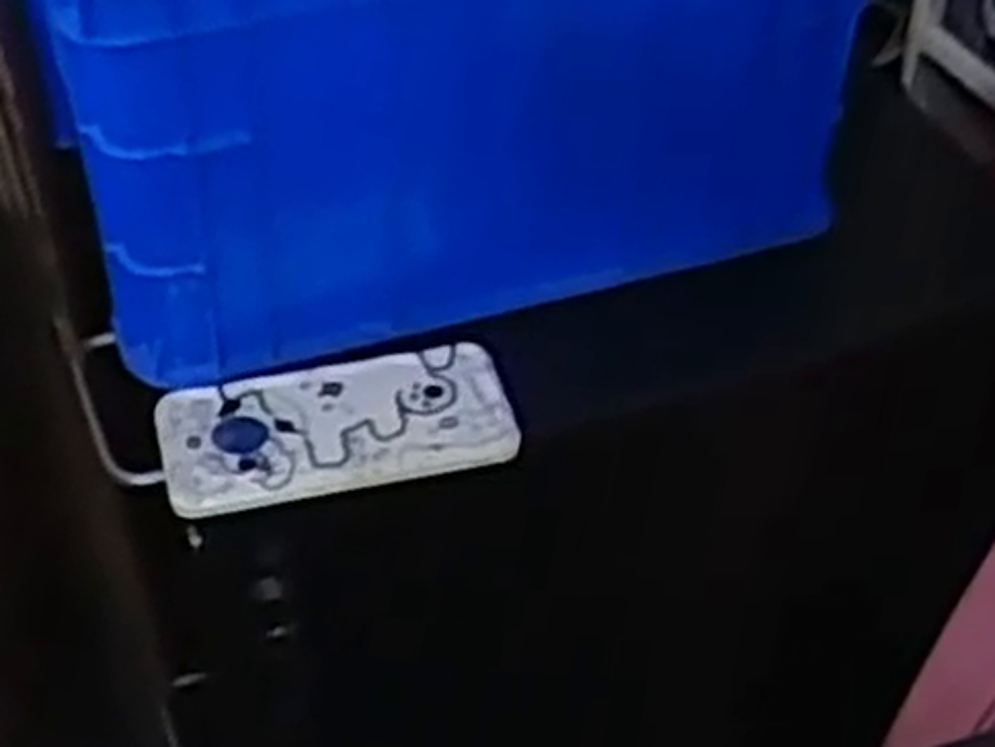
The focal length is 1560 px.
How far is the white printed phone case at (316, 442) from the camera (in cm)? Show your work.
Edge pixels: (160, 460), (509, 400)
True span ≈ 17.1 cm
Span in pixels = √((509 - 160)² + (460 - 400)²) = 354 px
Distance from the camera = focal length · true span / span in pixels = 1560 · 17.1 / 354 = 75.4 cm
